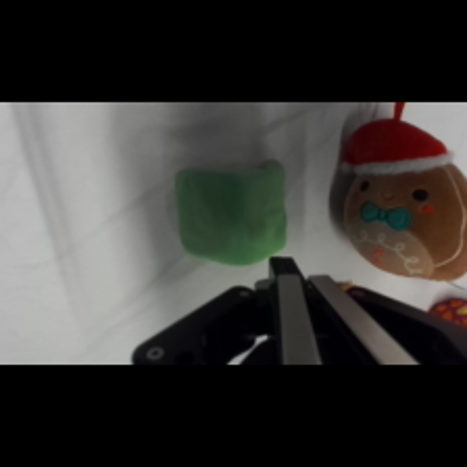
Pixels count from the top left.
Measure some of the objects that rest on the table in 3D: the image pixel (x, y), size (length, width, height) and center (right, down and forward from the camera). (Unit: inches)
1. green cloth: [228, 217]; [3.9, 3.2, 1.6]; [0.0, -0.7, 9.0] in

